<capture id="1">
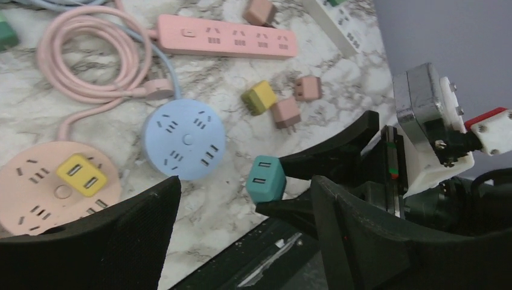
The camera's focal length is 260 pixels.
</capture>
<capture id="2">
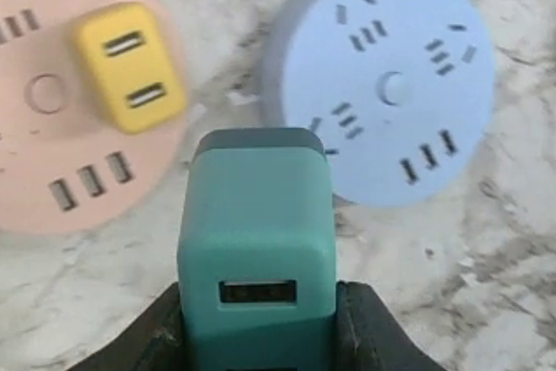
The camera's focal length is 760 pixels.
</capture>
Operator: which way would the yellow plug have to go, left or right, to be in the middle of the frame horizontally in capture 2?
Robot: Right
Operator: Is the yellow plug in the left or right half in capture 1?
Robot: Left
